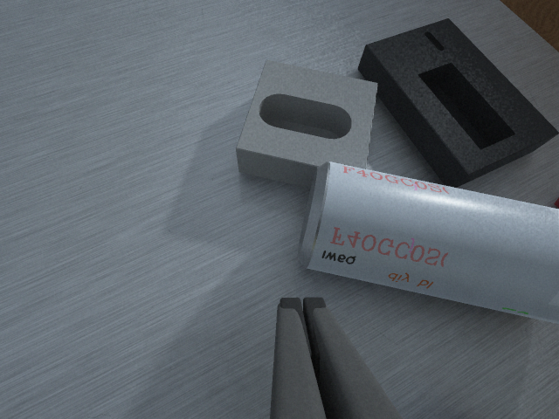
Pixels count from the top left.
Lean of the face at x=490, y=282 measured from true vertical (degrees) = 39 degrees
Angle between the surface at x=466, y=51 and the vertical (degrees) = 90 degrees
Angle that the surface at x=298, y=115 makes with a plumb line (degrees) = 0 degrees
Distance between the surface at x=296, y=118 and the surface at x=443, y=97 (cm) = 11 cm
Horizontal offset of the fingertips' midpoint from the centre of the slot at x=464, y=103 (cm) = 17 cm
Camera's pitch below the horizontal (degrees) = 67 degrees
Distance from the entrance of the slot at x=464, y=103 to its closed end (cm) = 2 cm
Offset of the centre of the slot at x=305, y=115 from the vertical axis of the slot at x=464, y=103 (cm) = 10 cm
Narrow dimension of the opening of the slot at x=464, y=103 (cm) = 3 cm
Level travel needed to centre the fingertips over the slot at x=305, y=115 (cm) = 11 cm
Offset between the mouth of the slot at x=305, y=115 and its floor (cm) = 2 cm
